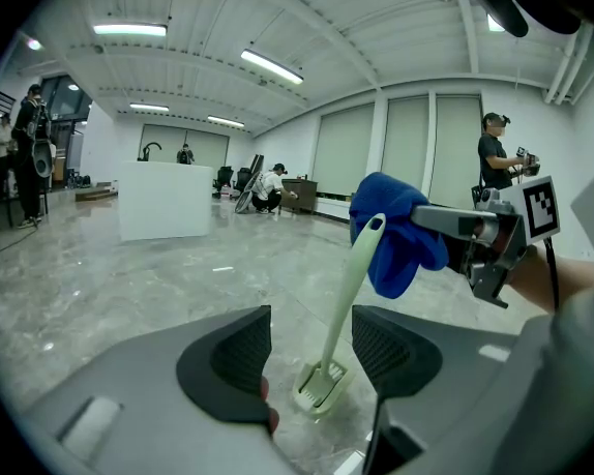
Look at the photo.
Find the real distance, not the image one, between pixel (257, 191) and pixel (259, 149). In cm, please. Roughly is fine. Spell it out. Three hundred ninety-eight centimetres
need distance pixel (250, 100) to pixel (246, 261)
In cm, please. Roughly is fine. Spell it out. Four hundred sixty centimetres
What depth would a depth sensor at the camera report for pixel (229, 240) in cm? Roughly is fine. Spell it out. One hundred twenty-two centimetres
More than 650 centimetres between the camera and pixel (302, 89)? Nope
